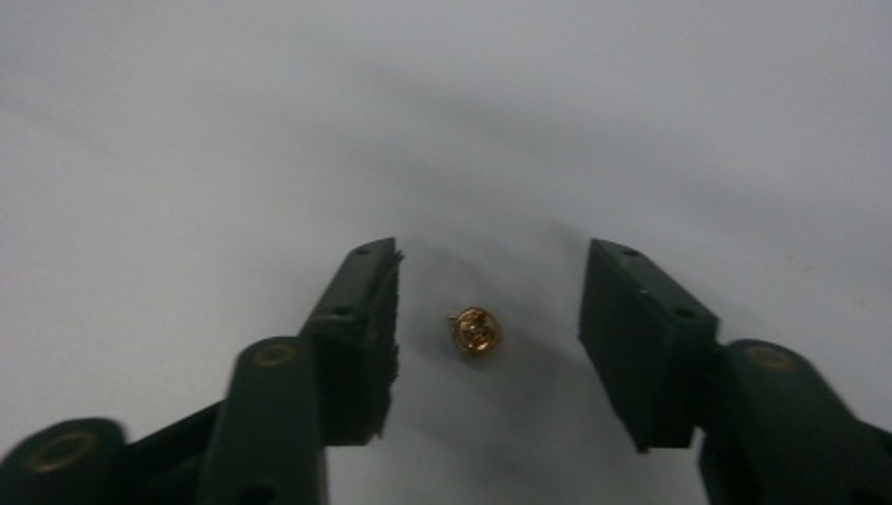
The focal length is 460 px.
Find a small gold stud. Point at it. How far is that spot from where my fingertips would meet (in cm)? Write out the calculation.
Where the fingertips would meet: at (481, 278), depth ~ 11.2 cm
Small gold stud: at (474, 329), depth ~ 11.7 cm
Forward = object depth - fingertip depth = 11.7 - 11.2 = 0.5 cm
Right of the fingertips ~ -0.1 cm
Down from the fingertips ~ 1.3 cm
Straight-line distance = sqrt(forward**2 + right**2 + down**2) = sqrt(0.5**2 + (-0.1)**2 + 1.3**2) = 1.4 cm
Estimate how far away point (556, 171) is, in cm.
13.0
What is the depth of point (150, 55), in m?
0.14
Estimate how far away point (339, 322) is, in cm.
6.9
